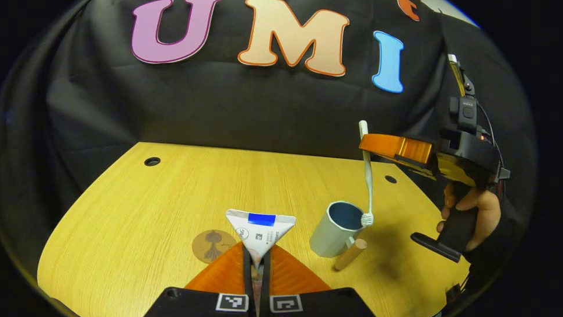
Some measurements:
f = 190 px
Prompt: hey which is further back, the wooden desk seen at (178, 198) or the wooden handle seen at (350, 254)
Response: The wooden desk

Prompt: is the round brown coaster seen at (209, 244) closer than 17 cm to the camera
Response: No

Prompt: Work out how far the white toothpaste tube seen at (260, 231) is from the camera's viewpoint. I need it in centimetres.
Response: Roughly 12.5 cm

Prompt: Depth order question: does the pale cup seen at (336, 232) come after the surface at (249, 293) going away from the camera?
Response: Yes

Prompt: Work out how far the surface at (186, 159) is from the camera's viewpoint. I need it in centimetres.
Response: Roughly 51.9 cm

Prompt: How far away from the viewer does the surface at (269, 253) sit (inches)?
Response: Roughly 4.5 in

